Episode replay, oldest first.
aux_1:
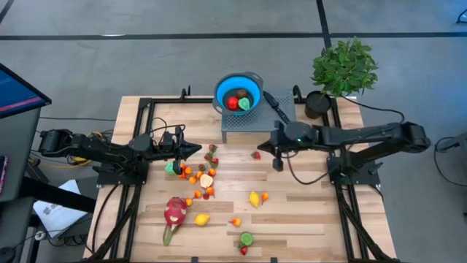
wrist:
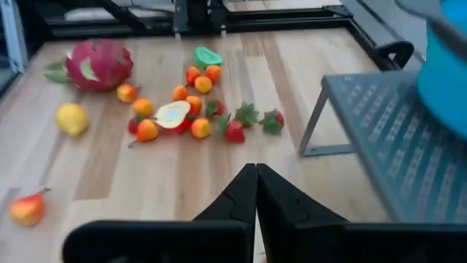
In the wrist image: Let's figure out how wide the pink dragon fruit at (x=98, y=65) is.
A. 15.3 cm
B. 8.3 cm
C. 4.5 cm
B
